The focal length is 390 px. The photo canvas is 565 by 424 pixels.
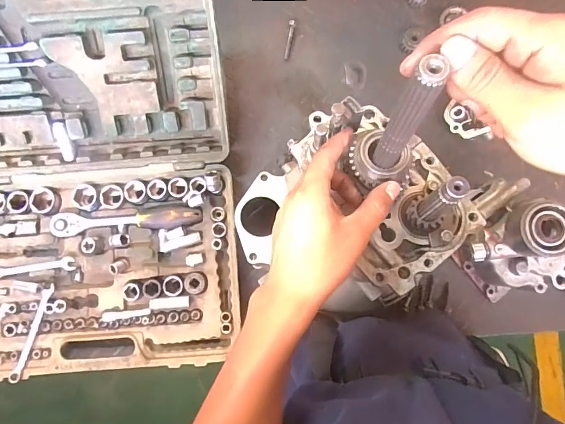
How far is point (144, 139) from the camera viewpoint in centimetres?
68.5

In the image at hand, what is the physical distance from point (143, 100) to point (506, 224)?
0.582 m

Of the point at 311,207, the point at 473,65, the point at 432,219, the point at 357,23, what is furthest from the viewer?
the point at 357,23

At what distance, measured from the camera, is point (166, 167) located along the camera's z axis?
0.662m

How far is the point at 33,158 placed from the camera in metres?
0.681

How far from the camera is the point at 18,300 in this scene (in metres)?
0.643

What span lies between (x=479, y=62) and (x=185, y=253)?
1.762 feet

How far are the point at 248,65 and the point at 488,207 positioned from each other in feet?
1.611

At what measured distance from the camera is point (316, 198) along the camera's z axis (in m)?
0.304

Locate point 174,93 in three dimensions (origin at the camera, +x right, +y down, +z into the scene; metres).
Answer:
(-0.184, -0.202, 0.661)

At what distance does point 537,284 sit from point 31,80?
85.6 cm

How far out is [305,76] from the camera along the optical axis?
28.24 inches

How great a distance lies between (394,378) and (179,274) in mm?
390

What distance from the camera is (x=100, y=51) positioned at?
63.0 cm

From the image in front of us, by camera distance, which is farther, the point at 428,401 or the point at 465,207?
the point at 465,207

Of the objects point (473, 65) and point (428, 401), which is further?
point (428, 401)

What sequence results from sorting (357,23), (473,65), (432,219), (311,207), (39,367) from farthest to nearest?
1. (357,23)
2. (39,367)
3. (432,219)
4. (311,207)
5. (473,65)

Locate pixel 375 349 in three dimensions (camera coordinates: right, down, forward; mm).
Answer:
(103, 153, 432)

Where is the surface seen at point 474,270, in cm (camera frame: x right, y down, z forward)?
(32.6, 9.9, 66.1)

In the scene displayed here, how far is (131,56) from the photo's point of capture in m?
0.626

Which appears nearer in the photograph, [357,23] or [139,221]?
[139,221]

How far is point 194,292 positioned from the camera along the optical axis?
2.068ft

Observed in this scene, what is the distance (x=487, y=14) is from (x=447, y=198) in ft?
0.434
